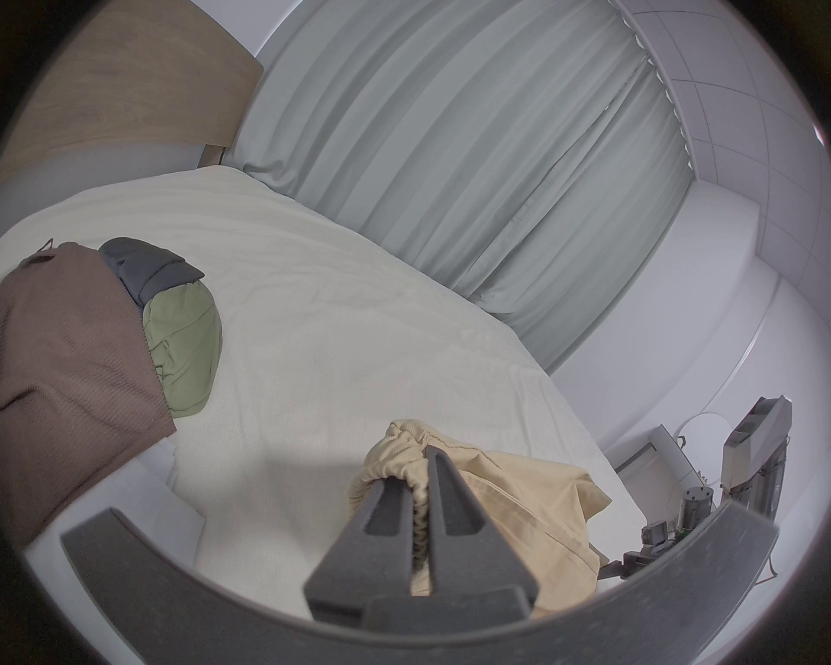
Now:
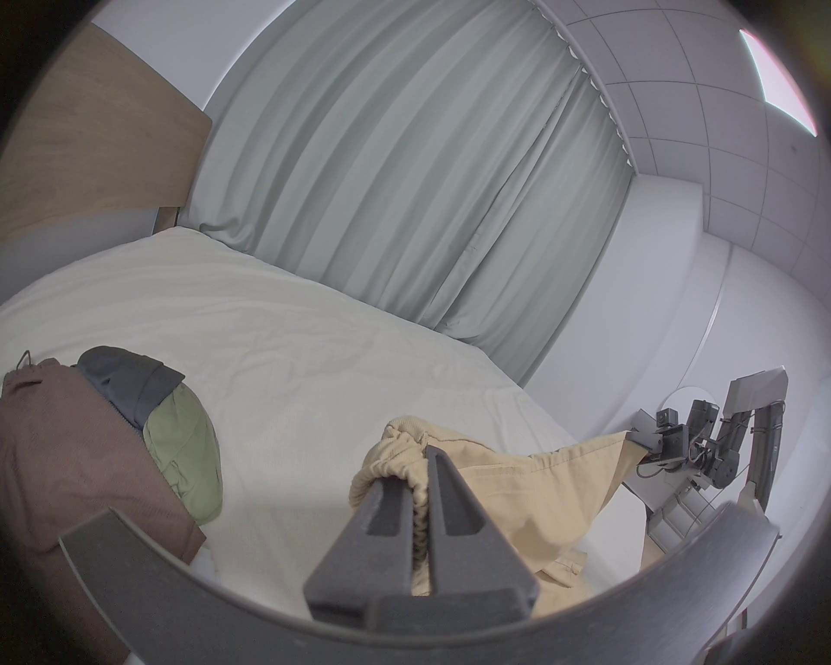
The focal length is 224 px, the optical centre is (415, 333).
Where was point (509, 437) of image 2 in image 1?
[530, 414]
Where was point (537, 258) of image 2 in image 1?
[585, 243]
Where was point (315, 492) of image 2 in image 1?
[312, 411]
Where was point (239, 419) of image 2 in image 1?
[251, 325]
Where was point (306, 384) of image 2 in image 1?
[328, 310]
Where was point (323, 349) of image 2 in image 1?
[351, 285]
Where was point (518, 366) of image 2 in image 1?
[549, 352]
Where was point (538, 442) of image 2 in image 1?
[557, 427]
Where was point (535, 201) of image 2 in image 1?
[589, 182]
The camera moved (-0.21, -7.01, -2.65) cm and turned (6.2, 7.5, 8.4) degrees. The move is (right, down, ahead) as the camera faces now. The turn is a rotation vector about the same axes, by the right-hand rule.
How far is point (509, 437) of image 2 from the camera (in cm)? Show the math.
Match in image 1: (530, 414)
Lens distortion: too large to triangulate
Depth ≈ 61.9 cm
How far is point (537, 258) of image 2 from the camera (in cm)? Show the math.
Match in image 1: (585, 243)
Lens distortion: too large to triangulate
Depth ≈ 144.4 cm
